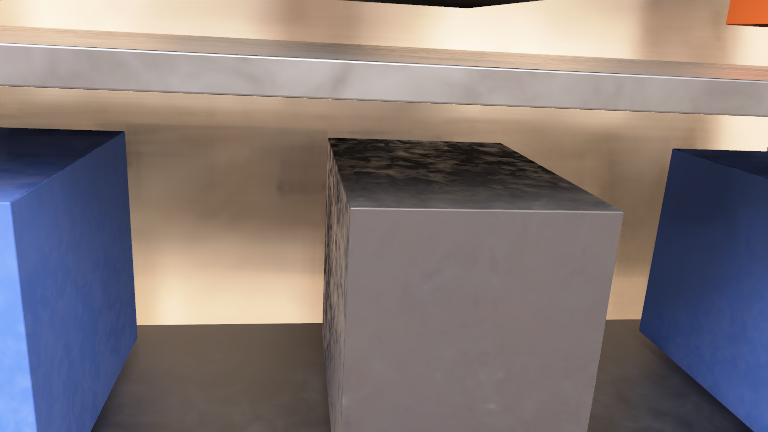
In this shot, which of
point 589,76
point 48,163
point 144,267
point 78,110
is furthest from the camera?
point 144,267

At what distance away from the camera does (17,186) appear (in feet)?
1.984

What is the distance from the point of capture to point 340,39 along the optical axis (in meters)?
1.198

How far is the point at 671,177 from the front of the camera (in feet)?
3.486

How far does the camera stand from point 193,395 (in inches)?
36.00

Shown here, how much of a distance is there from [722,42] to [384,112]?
0.720m

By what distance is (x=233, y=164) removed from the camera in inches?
48.73

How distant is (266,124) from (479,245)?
710 millimetres

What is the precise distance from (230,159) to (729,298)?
0.896 metres

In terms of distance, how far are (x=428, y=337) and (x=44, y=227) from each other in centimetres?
40.4

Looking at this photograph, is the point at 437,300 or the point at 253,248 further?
the point at 253,248

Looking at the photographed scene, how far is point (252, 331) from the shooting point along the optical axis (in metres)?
1.115

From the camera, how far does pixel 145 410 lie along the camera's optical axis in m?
0.873

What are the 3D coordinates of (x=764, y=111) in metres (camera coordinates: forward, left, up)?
(0.530, -0.320, 0.088)

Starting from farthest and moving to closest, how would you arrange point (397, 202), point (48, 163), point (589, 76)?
point (48, 163) → point (397, 202) → point (589, 76)

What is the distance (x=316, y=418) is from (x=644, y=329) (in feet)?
2.057

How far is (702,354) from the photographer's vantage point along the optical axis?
0.977 meters

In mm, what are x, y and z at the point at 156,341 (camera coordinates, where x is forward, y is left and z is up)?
(1062, 384, -212)

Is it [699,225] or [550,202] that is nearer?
[550,202]

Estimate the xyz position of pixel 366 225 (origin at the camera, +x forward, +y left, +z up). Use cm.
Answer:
(60.5, 1.7, -0.9)

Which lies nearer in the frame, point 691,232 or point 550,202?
point 550,202

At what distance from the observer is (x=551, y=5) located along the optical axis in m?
1.234

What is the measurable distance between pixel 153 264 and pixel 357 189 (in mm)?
759
